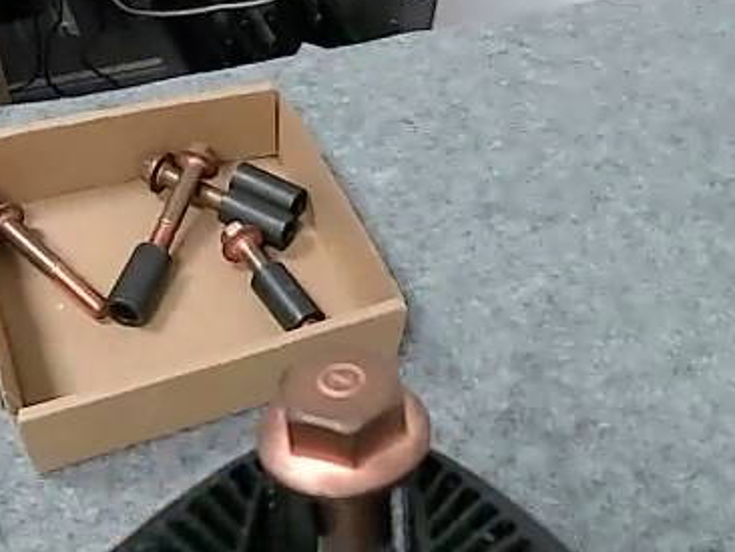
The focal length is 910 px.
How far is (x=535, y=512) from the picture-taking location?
360 millimetres

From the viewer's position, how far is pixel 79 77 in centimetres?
161.9

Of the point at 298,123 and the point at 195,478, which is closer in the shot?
the point at 195,478

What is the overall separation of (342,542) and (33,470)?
0.944ft

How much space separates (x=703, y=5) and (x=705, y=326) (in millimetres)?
288

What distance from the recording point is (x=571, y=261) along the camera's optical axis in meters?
0.456

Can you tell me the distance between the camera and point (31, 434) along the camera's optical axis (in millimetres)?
341

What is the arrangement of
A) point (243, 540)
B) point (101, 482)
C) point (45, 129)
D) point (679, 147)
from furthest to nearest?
point (679, 147), point (45, 129), point (101, 482), point (243, 540)

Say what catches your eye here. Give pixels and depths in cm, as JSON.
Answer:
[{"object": "cardboard box", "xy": [219, 386], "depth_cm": 36.9}, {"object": "copper bolt", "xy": [340, 434], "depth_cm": 11.2}]

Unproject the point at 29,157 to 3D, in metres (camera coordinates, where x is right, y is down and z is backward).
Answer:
(-0.163, -0.057, -0.445)

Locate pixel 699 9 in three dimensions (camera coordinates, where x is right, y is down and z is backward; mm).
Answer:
(222, -178, -615)

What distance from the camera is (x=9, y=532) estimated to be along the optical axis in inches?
13.90

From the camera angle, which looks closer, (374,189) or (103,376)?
(103,376)

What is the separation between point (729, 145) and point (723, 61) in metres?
0.084

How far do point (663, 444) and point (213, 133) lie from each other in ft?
0.873

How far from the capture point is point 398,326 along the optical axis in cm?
38.9

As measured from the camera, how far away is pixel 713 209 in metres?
0.483

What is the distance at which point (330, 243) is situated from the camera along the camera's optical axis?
0.449m
